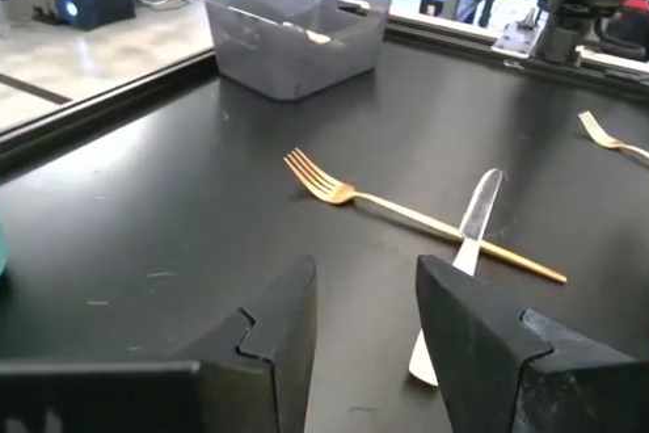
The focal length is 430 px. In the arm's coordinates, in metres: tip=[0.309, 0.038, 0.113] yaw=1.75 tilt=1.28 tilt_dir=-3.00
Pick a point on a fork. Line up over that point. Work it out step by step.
Fork: pixel (411, 210)
Going straight down, the gripper lands: below the picture
Gap right in the picture ≈ 0.063 m
Gap up in the picture ≈ 0.177 m
Picture right, in the arm's axes = (cos(yaw), sin(yaw)) = (cos(1.75), sin(1.75)) = (-0.178, 0.984)
Picture up, in the arm's axes = (-sin(yaw), cos(yaw)) = (-0.984, -0.178)
Move = gap right × picture right + gap up × picture up = 0.063 × (-0.178, 0.984) + 0.177 × (-0.984, -0.178) = (-0.185, 0.030) m
Target = tip + move = (0.309, 0.038) + (-0.185, 0.030) = (0.124, 0.068) m
Length of the move = √((-0.185)² + 0.030²) = 0.187 m
Lined up before the move (within 0.02 m)? 0.187 ≥ 0.02, so no
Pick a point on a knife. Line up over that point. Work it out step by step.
Knife: pixel (470, 230)
Going straight down, the gripper lands: below the picture
Gap right in the picture ≈ 0.106 m
Gap up in the picture ≈ 0.160 m
Picture right, in the arm's axes = (cos(yaw), sin(yaw)) = (cos(1.75), sin(1.75)) = (-0.178, 0.984)
Picture up, in the arm's axes = (-sin(yaw), cos(yaw)) = (-0.984, -0.178)
Move = gap right × picture right + gap up × picture up = 0.106 × (-0.178, 0.984) + 0.160 × (-0.984, -0.178) = (-0.176, 0.076) m
Target = tip + move = (0.309, 0.038) + (-0.176, 0.076) = (0.133, 0.114) m
Length of the move = √((-0.176)² + 0.076²) = 0.192 m
Lined up before the move (within 0.02 m)? 0.192 ≥ 0.02, so no
